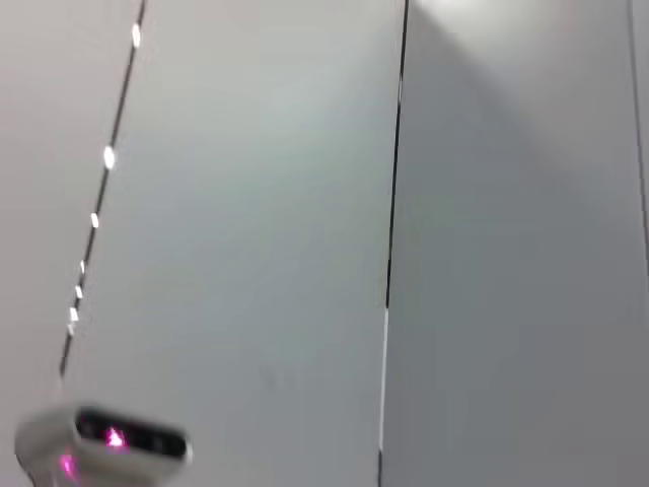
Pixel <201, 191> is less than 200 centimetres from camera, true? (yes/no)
Yes.
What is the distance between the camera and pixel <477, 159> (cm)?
80.5
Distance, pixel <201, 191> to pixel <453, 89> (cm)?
38.0
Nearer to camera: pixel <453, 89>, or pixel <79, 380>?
pixel <79, 380>
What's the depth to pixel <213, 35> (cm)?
85.2
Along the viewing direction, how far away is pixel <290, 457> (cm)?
79.0
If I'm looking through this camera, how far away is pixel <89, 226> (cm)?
73.5
